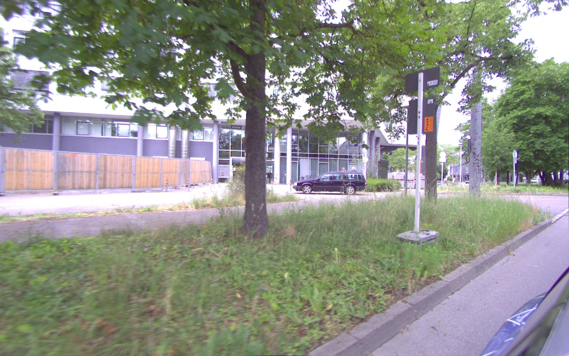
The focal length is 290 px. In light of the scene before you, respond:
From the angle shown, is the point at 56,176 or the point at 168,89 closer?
the point at 168,89

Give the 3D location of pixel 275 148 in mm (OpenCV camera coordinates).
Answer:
(-640, -2818, 33246)

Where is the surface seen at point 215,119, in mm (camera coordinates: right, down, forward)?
(-1424, -1166, 6456)

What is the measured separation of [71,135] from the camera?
1157 inches

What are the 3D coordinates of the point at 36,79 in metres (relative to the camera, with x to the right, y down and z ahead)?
(-2.56, -0.96, 3.08)

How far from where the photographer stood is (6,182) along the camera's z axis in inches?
543

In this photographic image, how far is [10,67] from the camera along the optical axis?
12.2 feet

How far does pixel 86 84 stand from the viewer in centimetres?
415

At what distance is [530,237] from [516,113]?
24655 mm

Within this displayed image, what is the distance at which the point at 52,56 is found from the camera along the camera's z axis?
220cm

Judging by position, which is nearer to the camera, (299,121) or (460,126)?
(299,121)

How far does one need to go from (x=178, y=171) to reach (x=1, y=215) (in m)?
14.0

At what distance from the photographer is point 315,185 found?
1878cm

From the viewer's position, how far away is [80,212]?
29.8 feet

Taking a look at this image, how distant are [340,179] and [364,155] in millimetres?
5081

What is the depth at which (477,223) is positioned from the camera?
6.11 meters

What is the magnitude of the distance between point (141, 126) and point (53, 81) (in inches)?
62.7

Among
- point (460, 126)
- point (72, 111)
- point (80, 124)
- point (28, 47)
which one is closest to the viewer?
point (28, 47)

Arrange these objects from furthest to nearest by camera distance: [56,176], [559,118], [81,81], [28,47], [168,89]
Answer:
[559,118]
[56,176]
[81,81]
[168,89]
[28,47]

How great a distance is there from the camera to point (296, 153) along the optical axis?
1329 inches

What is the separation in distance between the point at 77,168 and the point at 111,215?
33.0ft

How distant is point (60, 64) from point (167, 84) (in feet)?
2.70

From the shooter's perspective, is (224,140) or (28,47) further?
(224,140)
